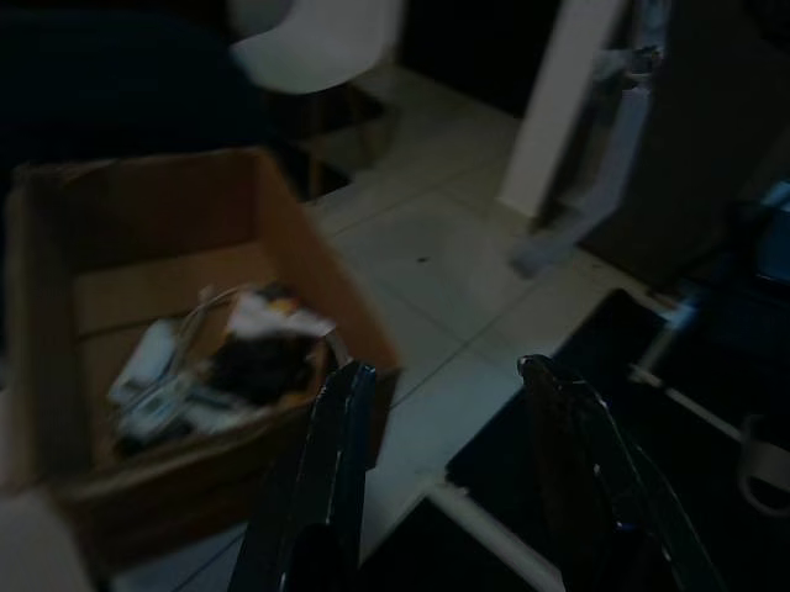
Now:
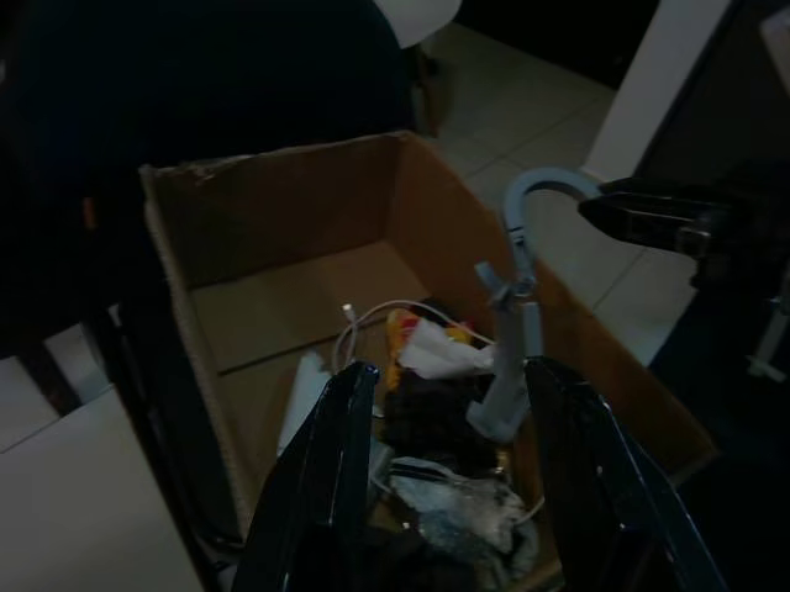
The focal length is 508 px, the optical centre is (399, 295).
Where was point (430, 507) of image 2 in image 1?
[215, 428]
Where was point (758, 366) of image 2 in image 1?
[638, 373]
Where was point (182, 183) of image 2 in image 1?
[55, 181]
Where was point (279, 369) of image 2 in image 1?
[135, 335]
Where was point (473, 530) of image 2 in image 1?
hidden
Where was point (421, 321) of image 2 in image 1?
[246, 295]
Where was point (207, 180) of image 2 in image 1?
[72, 180]
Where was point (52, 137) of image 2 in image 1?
out of view
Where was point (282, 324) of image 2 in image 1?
[145, 302]
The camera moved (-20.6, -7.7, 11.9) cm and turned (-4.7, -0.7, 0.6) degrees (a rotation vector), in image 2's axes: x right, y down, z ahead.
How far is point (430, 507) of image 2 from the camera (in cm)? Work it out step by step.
Match in image 1: (215, 428)
Lens distortion: small
Without the rotation = (215, 428) rotated by (4.7, 0.7, -0.6) degrees = (226, 386)
Disparity in x = 226 - 430 = -204 px
Pixels from centre = 226 - 399 = -173 px
Depth = (focal length * move right - pixels from centre * move ahead) / disparity = (508 * (-20.6) - (-173) * 11.9) / (-204) = (-10464.8 - (-2058.7)) / (-204) = -8406.1 / (-204) = 41.2 cm
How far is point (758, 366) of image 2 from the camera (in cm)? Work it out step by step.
Match in image 1: (638, 373)
Lens distortion: small
Without the rotation = (638, 373) rotated by (4.7, 0.7, -0.6) degrees = (644, 329)
Disparity in x = 644 - 758 = -114 px
Pixels from centre = 644 - 399 = 245 px
Depth = (focal length * move right - pixels from centre * move ahead) / disparity = (508 * (-20.6) - 245 * 11.9) / (-114) = (-10464.8 - 2915.5) / (-114) = -13380.3 / (-114) = 117.4 cm
